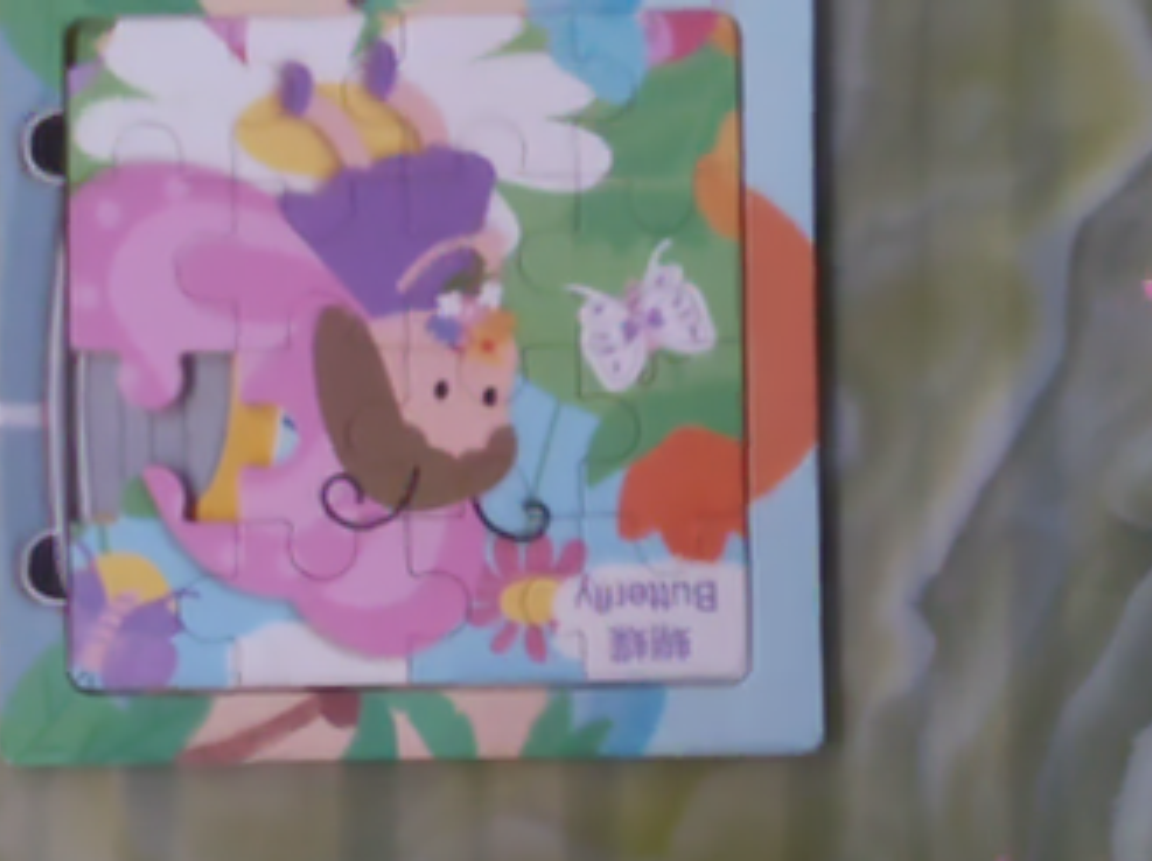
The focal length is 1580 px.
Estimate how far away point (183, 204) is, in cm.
28.4
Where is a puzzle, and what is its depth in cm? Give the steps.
Position in the image: (393, 477)
Endpoints: (1, 379), (761, 379)
Size in pixels = 761 - 1 = 760 px
True size ~ 13.6 cm
Distance from the camera = focal length * true size / size in pixels = 1580 * 13.6 / 760 = 28.3 cm
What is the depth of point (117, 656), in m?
0.282
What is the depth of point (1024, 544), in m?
0.285
